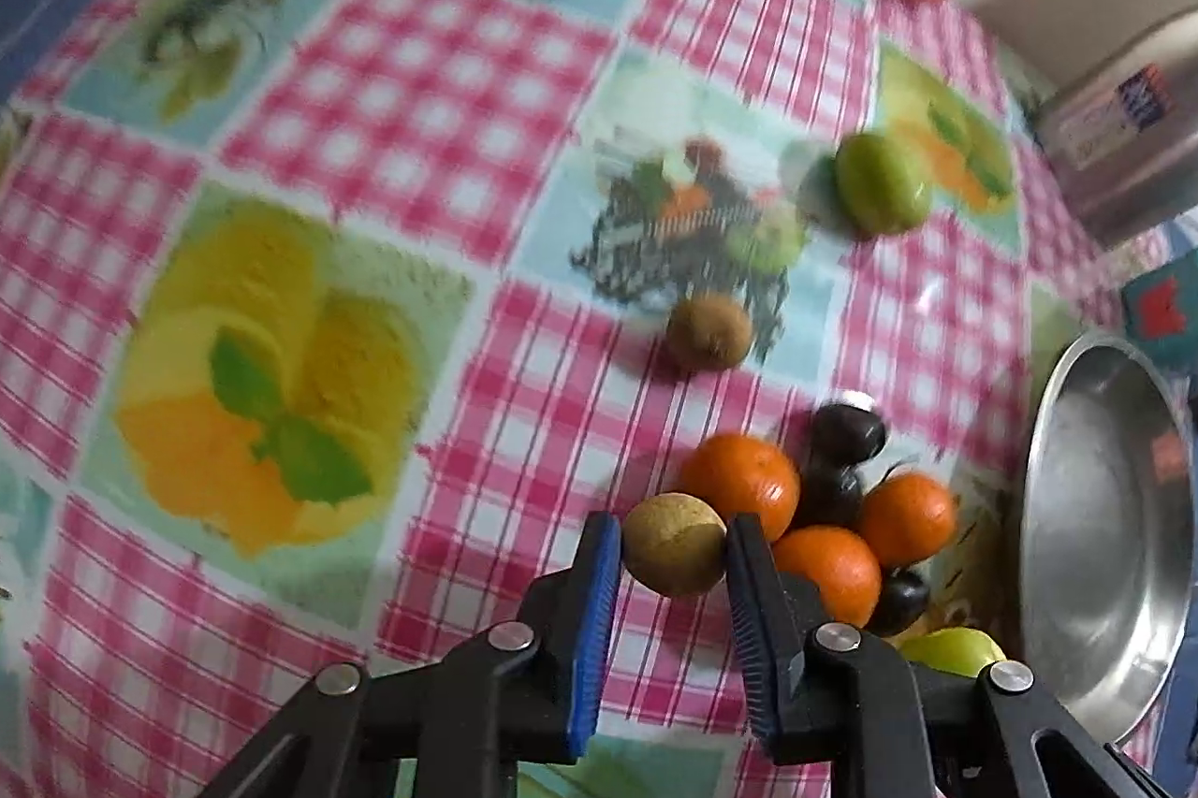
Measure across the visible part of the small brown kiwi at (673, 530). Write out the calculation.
Physical span ≈ 2.3 cm
Opposite edges: (673, 493), (673, 598)
Span in pixels = 598 − 493 = 105 px
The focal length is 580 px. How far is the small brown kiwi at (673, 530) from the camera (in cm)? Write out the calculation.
Depth = focal length × physical span / span in pixels = 580 × 2.3 / 105 = 12.7 cm
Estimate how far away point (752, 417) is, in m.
0.197
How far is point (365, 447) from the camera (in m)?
0.152
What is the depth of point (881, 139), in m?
0.212
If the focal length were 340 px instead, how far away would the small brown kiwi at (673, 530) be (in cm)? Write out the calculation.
Depth = focal length × physical span / span in pixels = 340 × 2.3 / 105 = 7.4 cm
